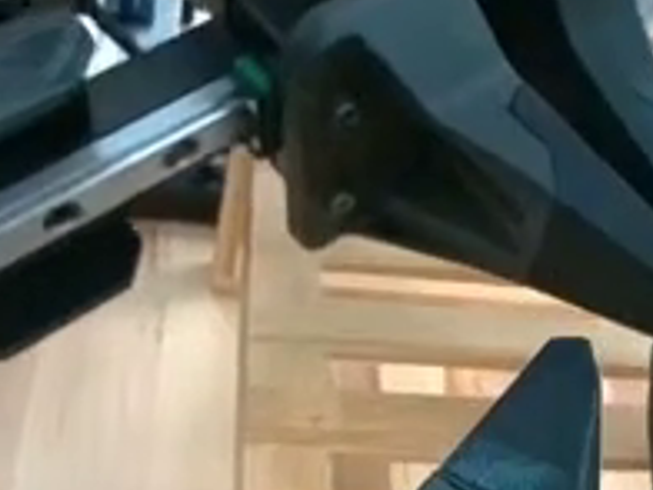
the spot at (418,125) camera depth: 0.165 m
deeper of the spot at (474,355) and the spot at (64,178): the spot at (474,355)
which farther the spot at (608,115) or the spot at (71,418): the spot at (71,418)
